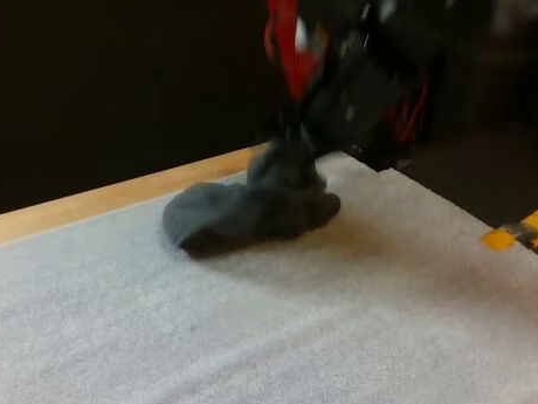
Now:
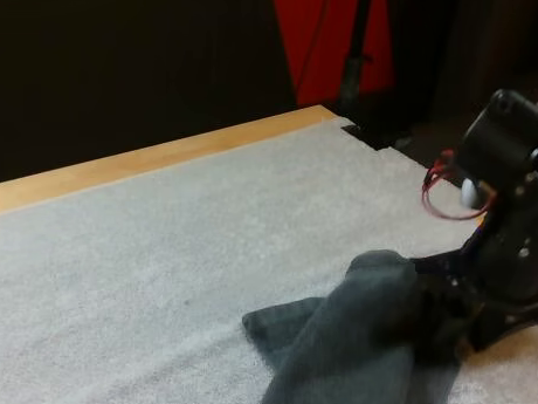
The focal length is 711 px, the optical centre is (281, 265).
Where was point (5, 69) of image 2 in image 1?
[10, 100]
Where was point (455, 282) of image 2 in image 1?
moved
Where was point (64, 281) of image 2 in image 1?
[71, 309]
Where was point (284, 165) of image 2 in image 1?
hidden
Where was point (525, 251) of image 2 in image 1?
moved
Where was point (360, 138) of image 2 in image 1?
[362, 160]
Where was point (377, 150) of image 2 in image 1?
[378, 171]
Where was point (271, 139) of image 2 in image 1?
hidden
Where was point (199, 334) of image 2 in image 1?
[205, 360]
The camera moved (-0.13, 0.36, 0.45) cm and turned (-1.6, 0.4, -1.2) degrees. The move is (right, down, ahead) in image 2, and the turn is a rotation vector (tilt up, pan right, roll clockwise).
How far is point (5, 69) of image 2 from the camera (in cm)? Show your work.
Same point in image 1: (10, 100)
Lens distortion: small
With the camera's turn undone = (10, 100) rotated by (1.6, -0.4, 1.2) degrees = (6, 73)
Disparity in y = 73 - 69 = 4 px, too small to triangulate
Estimated depth ~ 93.9 cm
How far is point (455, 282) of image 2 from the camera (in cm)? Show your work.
Same point in image 1: it moved, so can't triangulate
Estimated depth ~ 55.3 cm
